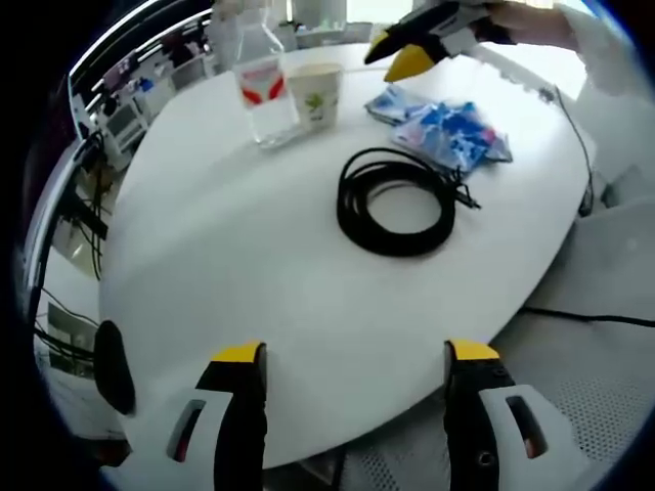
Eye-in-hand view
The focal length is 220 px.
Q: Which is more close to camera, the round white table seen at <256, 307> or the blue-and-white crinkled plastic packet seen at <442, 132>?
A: The round white table.
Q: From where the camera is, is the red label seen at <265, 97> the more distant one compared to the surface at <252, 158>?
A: No.
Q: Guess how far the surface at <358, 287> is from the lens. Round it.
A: Roughly 15 centimeters.
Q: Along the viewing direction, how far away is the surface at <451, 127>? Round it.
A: Roughly 22 centimeters.
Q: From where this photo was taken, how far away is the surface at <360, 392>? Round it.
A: Roughly 12 centimeters.
